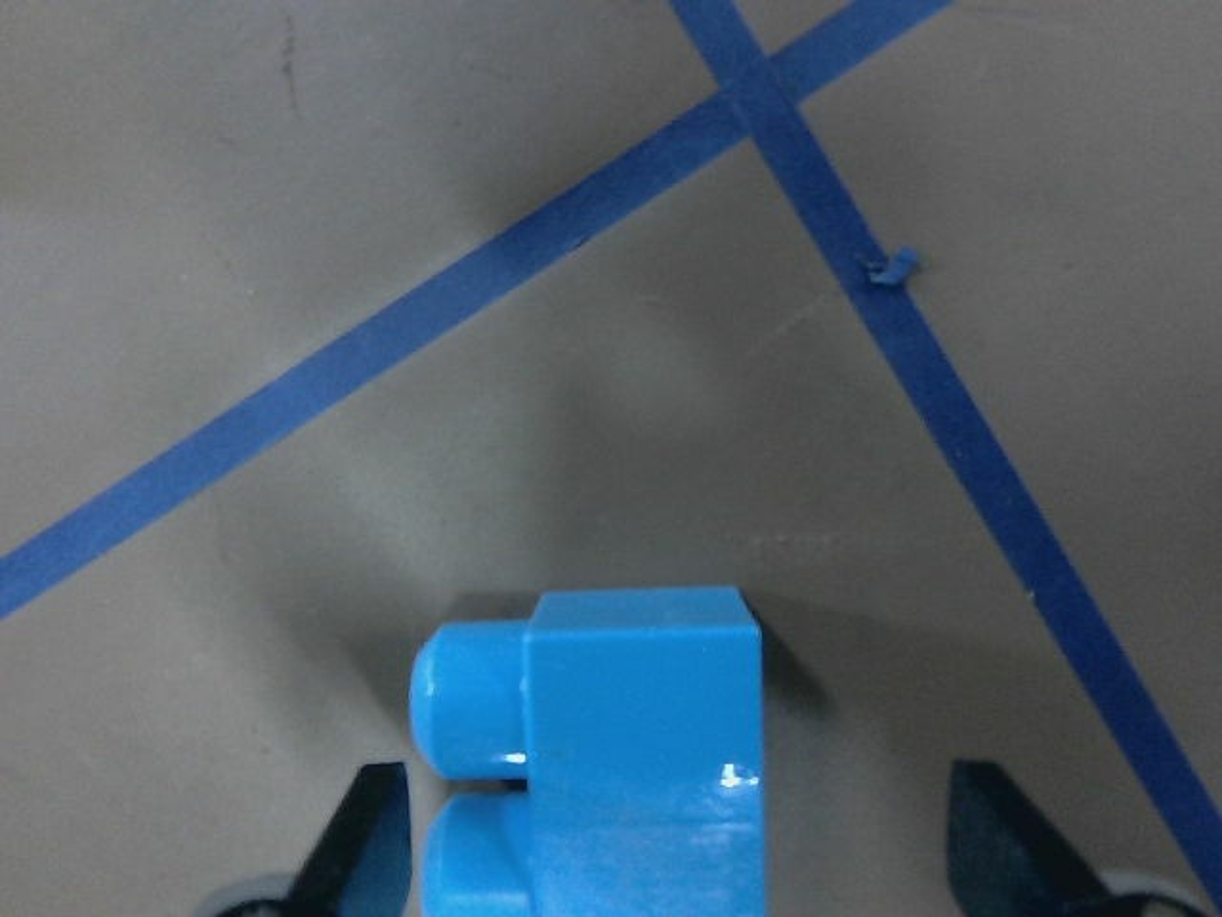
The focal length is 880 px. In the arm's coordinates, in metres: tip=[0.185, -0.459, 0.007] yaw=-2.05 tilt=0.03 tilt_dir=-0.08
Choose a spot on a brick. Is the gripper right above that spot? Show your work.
Brick: pixel (602, 767)
Spot straight below the gripper: (684, 778)
Gap right in the picture ≈ -0.014 m
Gap up in the picture ≈ 0.011 m
Picture right, in the arm's axes = (cos(yaw), sin(yaw)) = (cos(-2.05), sin(-2.05)) = (-0.461, -0.887)
Picture up, in the arm's axes = (-sin(yaw), cos(yaw)) = (0.887, -0.461)
Move = gap right × picture right + gap up × picture up = -0.014 × (-0.461, -0.887) + 0.011 × (0.887, -0.461) = (0.016, 0.007) m
Goal = tip + move = (0.185, -0.459) + (0.016, 0.007) = (0.201, -0.452) m
Length of the move = √(0.016² + 0.007²) = 0.017 m
Lined up (within 0.02 m)? 0.017 < 0.02, so yes
